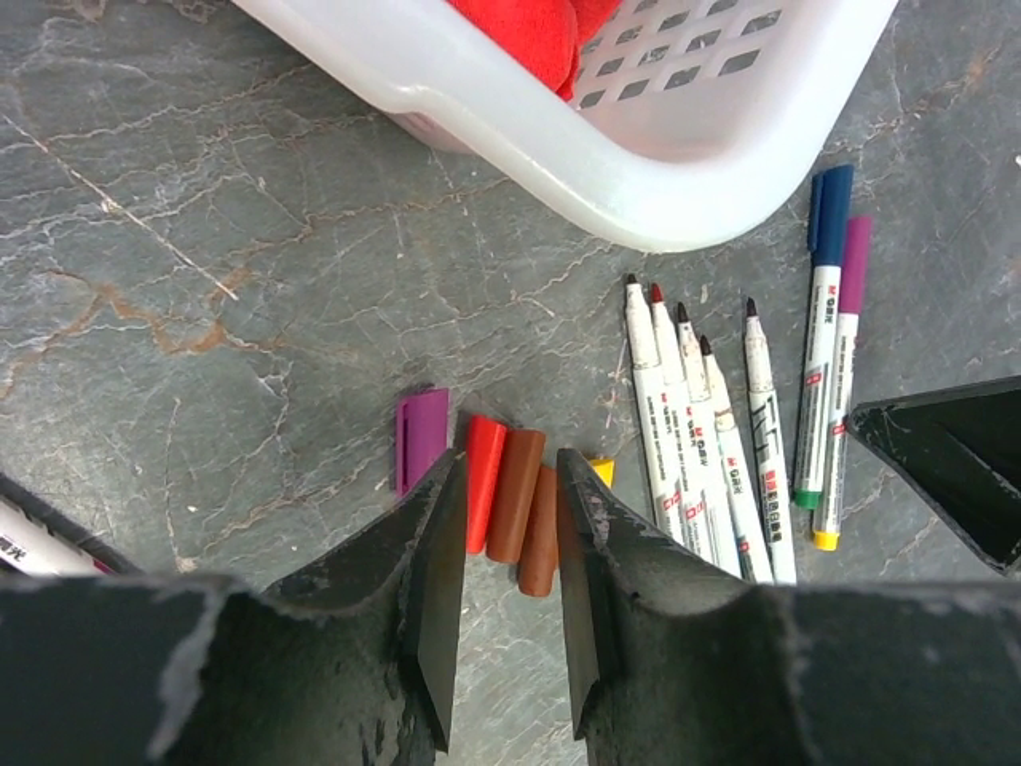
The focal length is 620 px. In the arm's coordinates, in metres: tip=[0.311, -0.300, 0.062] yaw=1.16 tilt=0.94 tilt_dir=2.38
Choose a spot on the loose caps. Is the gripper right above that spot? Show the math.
Loose caps: pixel (514, 492)
Spot straight below the gripper: (446, 442)
Error right in the picture ≈ 0.018 m
Error up in the picture ≈ -0.015 m
Picture right, in the arm's axes = (cos(yaw), sin(yaw)) = (cos(1.16), sin(1.16)) = (0.399, 0.917)
Picture up, in the arm's axes = (-sin(yaw), cos(yaw)) = (-0.917, 0.399)
Move = error right × picture right + error up × picture up = 0.018 × (0.399, 0.917) + (-0.015) × (-0.917, 0.399) = (0.021, 0.011) m
Target = tip + move = (0.311, -0.300) + (0.021, 0.011) = (0.332, -0.289) m
Distance to move = √(0.021² + 0.011²) = 0.024 m
Lined up (within 0.02 m)? 0.024 ≥ 0.02, so no
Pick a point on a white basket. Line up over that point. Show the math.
White basket: pixel (527, 120)
Spot straight below the gripper: (446, 442)
Error right in the picture ≈ -0.024 m (measured parallel to the ground, though from here the point appears right of the landing spot)
Error up in the picture ≈ 0.056 m
Picture right, in the arm's axes = (cos(yaw), sin(yaw)) = (cos(1.16), sin(1.16)) = (0.399, 0.917)
Picture up, in the arm's axes = (-sin(yaw), cos(yaw)) = (-0.917, 0.399)
Move = error right × picture right + error up × picture up = -0.024 × (0.399, 0.917) + 0.056 × (-0.917, 0.399) = (-0.061, 0.000) m
Target = tip + move = (0.311, -0.300) + (-0.061, 0.000) = (0.250, -0.300) m
Distance to move = √((-0.061)² + 0.000²) = 0.061 m
Already lined up (within 0.02 m)? 0.061 ≥ 0.02, so no
